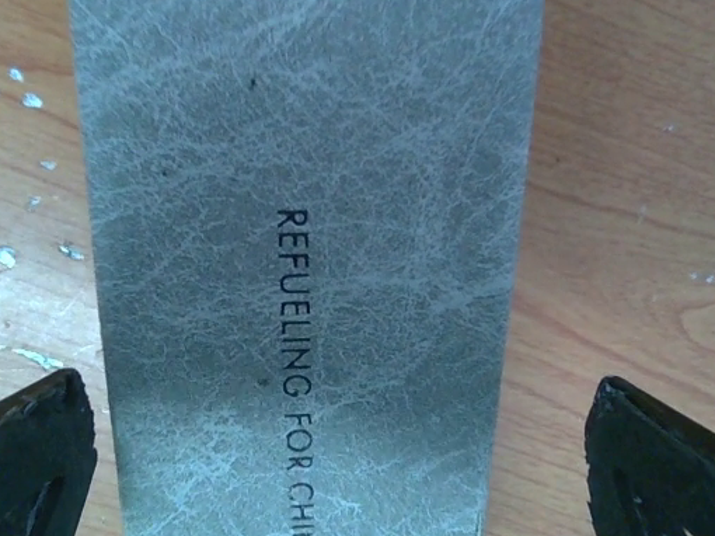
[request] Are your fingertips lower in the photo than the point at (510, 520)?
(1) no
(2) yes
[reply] (1)
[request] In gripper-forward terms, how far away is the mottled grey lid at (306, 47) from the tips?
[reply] 0.5 centimeters
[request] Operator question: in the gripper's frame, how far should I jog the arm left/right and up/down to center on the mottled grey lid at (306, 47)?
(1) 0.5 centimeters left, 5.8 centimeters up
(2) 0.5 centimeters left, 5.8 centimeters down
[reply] (1)
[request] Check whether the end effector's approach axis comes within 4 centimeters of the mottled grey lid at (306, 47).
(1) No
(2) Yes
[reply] (1)
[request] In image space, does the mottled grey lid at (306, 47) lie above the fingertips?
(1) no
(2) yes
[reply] (2)
